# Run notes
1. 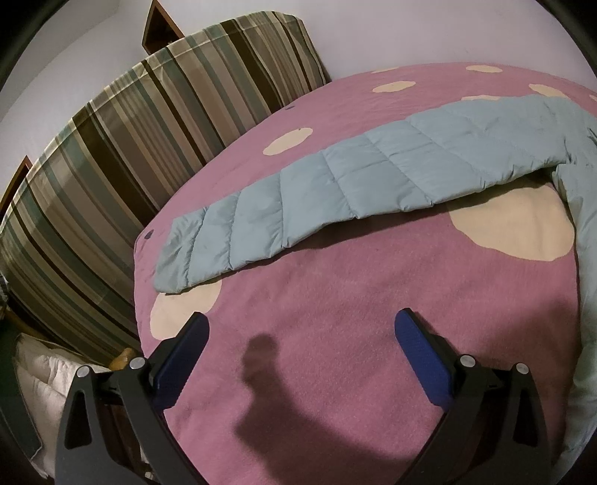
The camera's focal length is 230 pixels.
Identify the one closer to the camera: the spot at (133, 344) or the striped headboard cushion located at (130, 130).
The striped headboard cushion located at (130, 130), I think.
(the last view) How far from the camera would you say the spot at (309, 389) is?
The depth is 3.7 inches.
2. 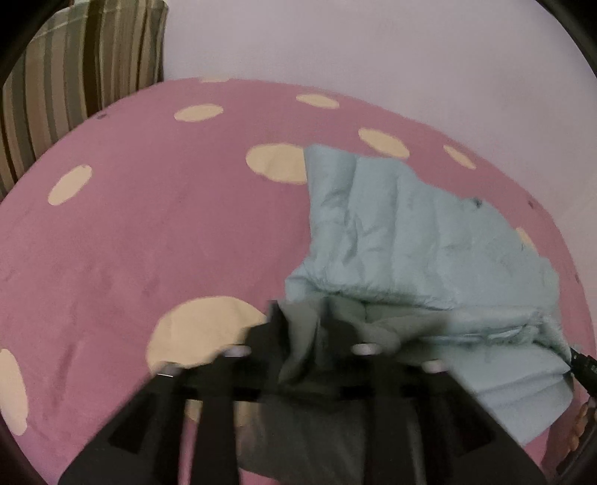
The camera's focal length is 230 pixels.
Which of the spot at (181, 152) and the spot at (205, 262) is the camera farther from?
The spot at (181, 152) lies farther out.
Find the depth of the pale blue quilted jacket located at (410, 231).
Looks like 7.4 inches.
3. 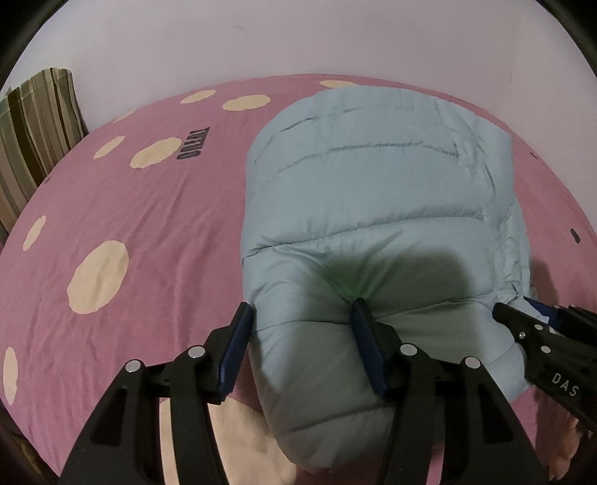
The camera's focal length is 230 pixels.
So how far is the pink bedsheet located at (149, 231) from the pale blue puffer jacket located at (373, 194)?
8.3 inches or so.
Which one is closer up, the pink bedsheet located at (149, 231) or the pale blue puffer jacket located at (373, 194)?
The pale blue puffer jacket is in front.
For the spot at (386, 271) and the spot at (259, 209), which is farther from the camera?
The spot at (259, 209), by depth.
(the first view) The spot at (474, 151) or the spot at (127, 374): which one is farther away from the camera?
Farther: the spot at (474, 151)
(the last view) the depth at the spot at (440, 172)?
Its depth is about 4.4 inches.
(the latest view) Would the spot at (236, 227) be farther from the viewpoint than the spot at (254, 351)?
Yes
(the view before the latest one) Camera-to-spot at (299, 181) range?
Looks like 10.5 inches.
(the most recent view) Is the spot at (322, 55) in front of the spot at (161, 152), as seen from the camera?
No
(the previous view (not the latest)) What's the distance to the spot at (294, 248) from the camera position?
Roughly 8.1 inches from the viewpoint.
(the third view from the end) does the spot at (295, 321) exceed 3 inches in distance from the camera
Yes
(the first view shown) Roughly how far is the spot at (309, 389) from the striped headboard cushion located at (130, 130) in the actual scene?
Roughly 27.8 inches in a straight line.
